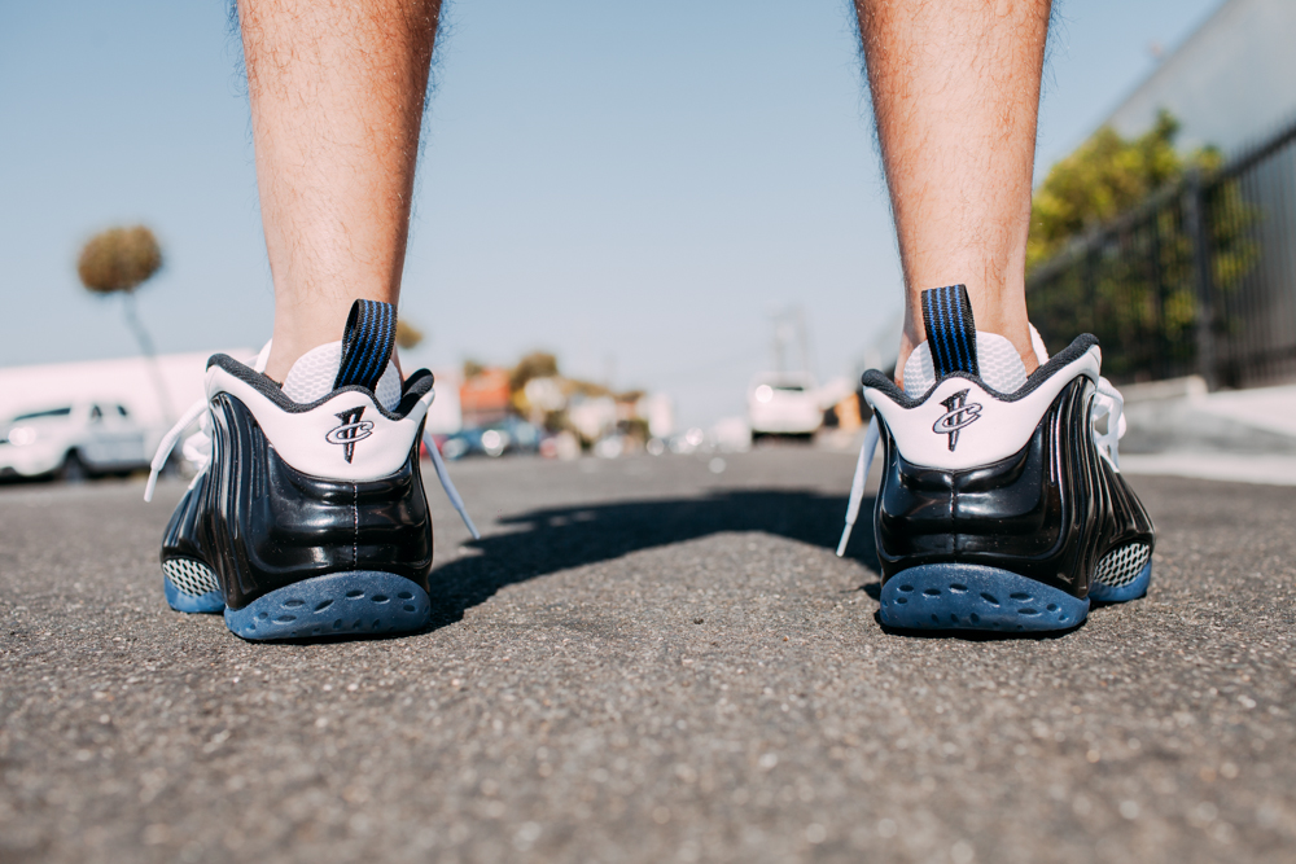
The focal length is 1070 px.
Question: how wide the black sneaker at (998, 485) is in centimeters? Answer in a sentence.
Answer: The real-world width of the black sneaker at (998, 485) is close to 12.4 cm.

